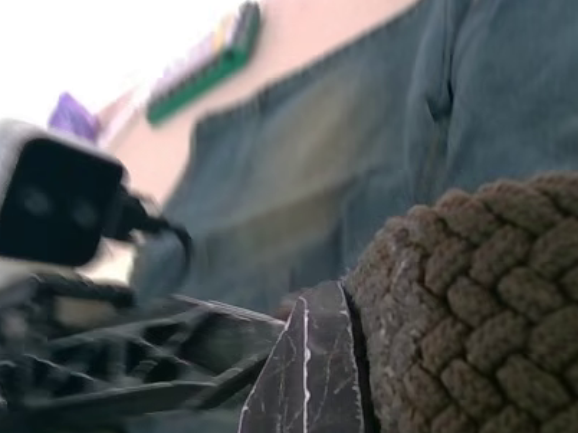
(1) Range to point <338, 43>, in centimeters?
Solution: 44.1 cm.
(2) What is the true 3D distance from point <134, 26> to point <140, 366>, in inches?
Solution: 34.9 in.
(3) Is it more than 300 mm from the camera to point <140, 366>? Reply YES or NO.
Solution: NO.
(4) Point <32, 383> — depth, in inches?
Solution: 5.9 in.
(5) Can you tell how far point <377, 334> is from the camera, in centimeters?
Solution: 7.2 cm.
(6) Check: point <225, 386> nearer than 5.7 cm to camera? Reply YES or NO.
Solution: NO.
